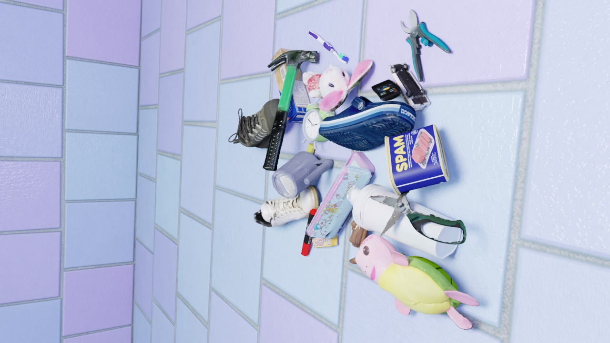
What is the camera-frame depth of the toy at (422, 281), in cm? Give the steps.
Edge pixels: (350, 261), (469, 320)
Actual size across the view: about 23.8 cm
Size in the image = sqrt((469 - 350)^2 + (320 - 261)^2) = 133 px
Focal length: about 440 px
Distance from the camera = focal length * actual size / size in the image = 440 * 23.8 / 133 = 78.7 cm
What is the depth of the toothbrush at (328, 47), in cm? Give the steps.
Edge pixels: (308, 31), (348, 62)
Actual size across the view: about 12.3 cm
Size in the image = sqrt((348 - 308)^2 + (62 - 31)^2) = 51 px
Distance from the camera = focal length * actual size / size in the image = 440 * 12.3 / 51 = 106.1 cm
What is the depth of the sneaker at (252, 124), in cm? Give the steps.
Edge pixels: (273, 99), (261, 148)
Actual size across the view: about 14.3 cm
Size in the image = sqrt((273 - 261)^2 + (148 - 99)^2) = 50 px
Distance from the camera = focal length * actual size / size in the image = 440 * 14.3 / 50 = 125.8 cm
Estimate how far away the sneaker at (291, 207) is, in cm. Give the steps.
Edge pixels: (255, 221), (319, 198)
Actual size across the view: about 18.3 cm
Size in the image = sqrt((319 - 255)^2 + (221 - 198)^2) = 68 px
Distance from the camera = focal length * actual size / size in the image = 440 * 18.3 / 68 = 118.4 cm
